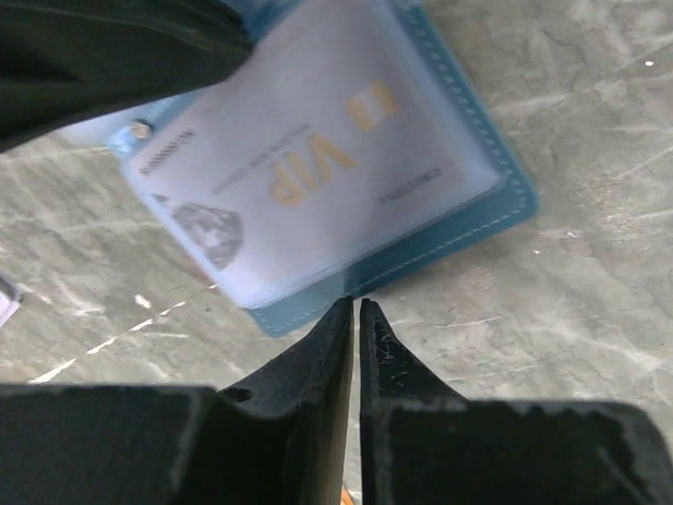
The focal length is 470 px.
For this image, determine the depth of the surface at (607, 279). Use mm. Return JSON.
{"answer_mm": 125}
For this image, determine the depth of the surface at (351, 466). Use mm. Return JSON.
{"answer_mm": 217}
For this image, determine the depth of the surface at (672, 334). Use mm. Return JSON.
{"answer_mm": 127}
